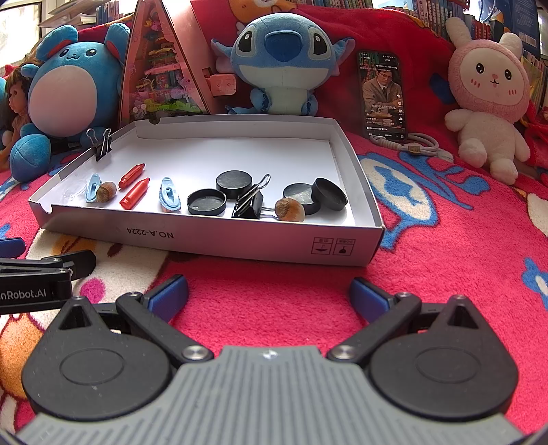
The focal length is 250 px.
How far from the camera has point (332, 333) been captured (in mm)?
126

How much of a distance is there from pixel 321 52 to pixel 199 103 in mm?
183

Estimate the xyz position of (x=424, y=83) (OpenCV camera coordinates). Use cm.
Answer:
(28.2, -24.7, 35.8)

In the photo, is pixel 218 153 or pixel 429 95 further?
pixel 429 95

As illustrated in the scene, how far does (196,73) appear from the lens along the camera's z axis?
31.3 centimetres

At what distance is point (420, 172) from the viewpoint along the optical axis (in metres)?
0.28

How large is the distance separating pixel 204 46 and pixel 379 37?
298mm

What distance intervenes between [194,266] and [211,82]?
293mm

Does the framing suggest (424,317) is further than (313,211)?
No

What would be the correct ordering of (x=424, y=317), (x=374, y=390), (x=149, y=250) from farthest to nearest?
(x=149, y=250) > (x=424, y=317) > (x=374, y=390)

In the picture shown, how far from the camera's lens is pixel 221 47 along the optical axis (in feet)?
1.09

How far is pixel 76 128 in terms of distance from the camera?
0.32m

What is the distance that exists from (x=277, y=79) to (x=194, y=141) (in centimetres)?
14.0

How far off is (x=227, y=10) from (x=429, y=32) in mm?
360

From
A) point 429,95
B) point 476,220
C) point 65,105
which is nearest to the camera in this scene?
point 476,220

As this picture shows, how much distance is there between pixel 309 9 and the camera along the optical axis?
1.098 ft

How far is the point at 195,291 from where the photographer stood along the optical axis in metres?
0.15

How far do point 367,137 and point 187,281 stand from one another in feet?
1.12

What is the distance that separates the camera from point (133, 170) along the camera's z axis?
0.24m

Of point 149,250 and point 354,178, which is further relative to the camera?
point 354,178

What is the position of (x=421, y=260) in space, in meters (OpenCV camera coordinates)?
(0.112, 0.032, 0.164)

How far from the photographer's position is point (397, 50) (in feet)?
1.09

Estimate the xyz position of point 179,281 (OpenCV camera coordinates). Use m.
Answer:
(-0.049, 0.034, 0.128)
